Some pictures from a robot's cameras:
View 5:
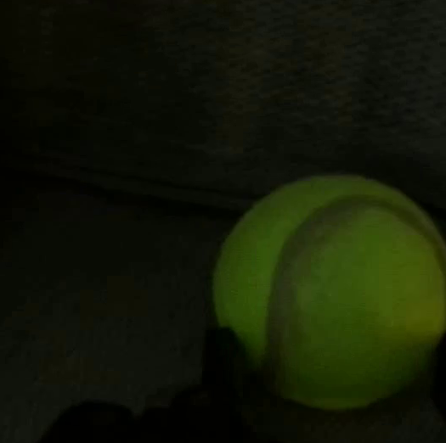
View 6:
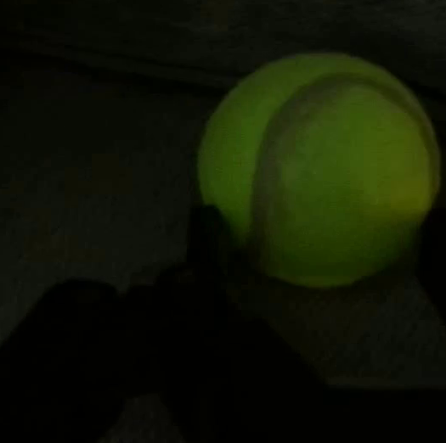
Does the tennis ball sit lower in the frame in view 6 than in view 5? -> No.
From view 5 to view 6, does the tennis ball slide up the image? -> Yes.
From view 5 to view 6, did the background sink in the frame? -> No.
